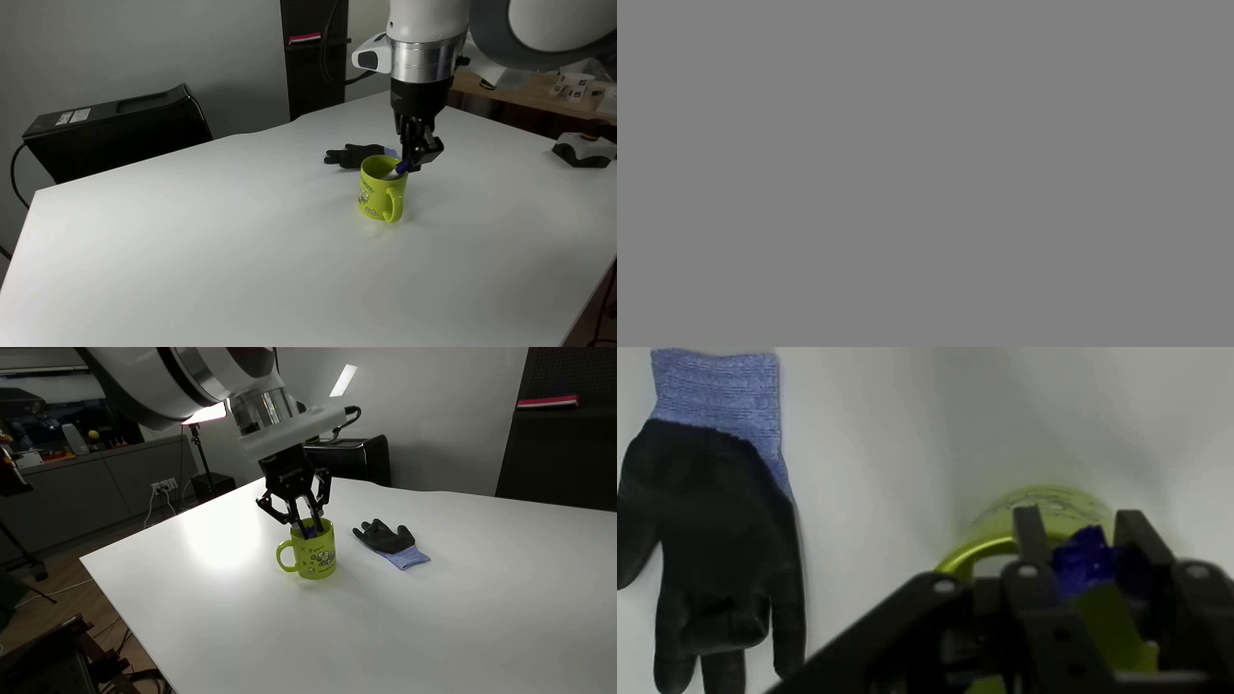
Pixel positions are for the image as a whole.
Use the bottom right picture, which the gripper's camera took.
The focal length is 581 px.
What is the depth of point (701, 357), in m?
0.29
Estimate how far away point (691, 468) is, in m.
0.29
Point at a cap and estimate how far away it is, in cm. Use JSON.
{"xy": [1083, 559], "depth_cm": 17.0}
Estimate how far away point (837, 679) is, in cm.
9.3
